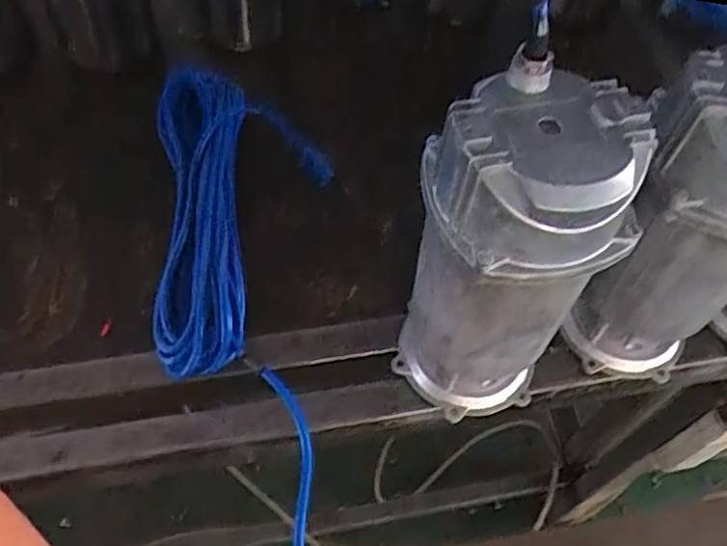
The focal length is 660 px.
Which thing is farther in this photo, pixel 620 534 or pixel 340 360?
pixel 340 360

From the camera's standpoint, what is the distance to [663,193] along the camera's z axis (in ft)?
1.520

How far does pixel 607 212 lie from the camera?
0.385 m

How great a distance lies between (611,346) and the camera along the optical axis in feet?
2.073

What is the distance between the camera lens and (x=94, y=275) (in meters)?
0.886

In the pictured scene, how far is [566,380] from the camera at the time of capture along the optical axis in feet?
2.096

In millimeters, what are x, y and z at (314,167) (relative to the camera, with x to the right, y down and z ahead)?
(-53, -115, 721)

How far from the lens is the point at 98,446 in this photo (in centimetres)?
56.8

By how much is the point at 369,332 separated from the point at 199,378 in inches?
6.43

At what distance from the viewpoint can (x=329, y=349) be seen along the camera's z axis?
0.630 metres

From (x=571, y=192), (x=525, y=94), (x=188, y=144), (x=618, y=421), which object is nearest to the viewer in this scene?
(x=571, y=192)

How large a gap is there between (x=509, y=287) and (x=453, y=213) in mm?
60

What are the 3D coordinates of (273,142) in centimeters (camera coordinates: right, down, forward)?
(-9.9, -14.3, 72.6)

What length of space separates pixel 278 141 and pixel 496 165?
406 millimetres

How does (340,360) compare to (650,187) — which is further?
(340,360)

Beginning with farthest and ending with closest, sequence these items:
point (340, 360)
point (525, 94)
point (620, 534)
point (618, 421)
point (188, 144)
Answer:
1. point (618, 421)
2. point (188, 144)
3. point (340, 360)
4. point (620, 534)
5. point (525, 94)

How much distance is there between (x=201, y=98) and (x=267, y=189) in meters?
0.136

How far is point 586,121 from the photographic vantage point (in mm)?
397

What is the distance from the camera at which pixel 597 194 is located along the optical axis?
0.369 meters

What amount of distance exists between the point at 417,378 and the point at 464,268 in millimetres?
214

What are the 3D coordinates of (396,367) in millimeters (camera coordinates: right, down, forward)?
(31, 89, 627)

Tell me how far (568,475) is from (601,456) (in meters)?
0.080

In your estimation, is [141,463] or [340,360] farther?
[340,360]
